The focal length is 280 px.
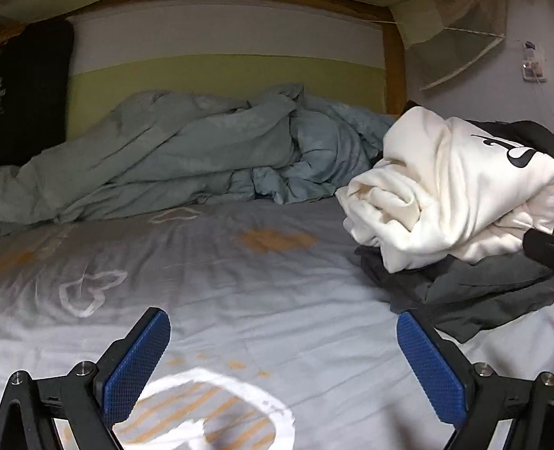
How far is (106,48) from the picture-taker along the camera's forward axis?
77.2 centimetres

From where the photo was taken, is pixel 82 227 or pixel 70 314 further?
pixel 82 227

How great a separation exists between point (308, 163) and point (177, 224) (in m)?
0.444

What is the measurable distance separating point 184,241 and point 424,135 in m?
0.434

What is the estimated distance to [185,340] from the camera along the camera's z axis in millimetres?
237

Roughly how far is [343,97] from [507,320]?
116.0 centimetres

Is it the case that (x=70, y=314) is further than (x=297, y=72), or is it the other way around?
(x=297, y=72)

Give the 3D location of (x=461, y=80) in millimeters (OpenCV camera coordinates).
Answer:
(752, -600, 823)

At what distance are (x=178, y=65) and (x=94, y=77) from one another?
353 millimetres

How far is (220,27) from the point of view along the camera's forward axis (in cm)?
89.7

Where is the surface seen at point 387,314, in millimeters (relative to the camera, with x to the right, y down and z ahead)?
(115, 93, 260)

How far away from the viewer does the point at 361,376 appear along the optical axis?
18.7 centimetres

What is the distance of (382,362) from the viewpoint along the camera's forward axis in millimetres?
199

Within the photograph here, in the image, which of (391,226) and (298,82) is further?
(298,82)

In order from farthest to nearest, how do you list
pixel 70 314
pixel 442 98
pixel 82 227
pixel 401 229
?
pixel 442 98 → pixel 82 227 → pixel 70 314 → pixel 401 229

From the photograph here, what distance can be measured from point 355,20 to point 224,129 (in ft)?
3.249

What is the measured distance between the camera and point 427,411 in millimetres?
139

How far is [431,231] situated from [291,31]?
3.785 feet

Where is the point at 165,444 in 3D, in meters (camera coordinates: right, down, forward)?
(-0.073, 0.141, 0.125)

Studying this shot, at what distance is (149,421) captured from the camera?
0.142 meters

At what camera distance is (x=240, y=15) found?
0.902 meters

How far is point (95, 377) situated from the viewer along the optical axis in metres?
0.058

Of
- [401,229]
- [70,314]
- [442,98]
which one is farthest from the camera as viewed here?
[442,98]
